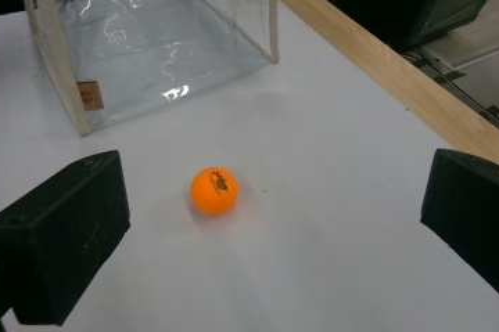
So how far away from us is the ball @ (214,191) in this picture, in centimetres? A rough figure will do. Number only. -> 24
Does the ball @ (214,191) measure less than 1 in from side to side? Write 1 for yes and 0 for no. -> 0
